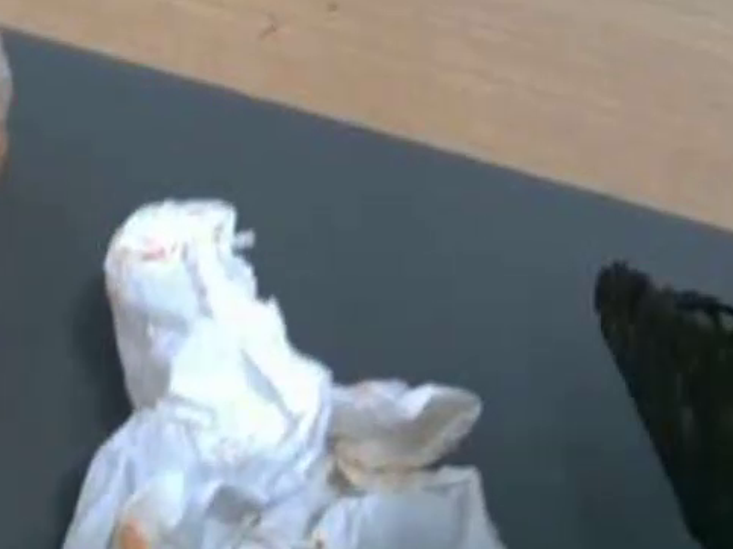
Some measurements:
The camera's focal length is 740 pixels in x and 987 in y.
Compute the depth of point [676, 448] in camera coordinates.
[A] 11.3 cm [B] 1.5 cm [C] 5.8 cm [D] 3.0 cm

[A]

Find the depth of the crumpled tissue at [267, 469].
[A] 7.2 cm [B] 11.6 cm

[B]

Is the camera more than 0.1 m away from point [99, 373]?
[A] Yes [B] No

[A]

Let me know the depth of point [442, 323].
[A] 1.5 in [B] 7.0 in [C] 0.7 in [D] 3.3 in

[B]

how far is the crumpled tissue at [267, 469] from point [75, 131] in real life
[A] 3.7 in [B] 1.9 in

[A]

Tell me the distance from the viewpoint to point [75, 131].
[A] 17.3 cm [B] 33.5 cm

[A]

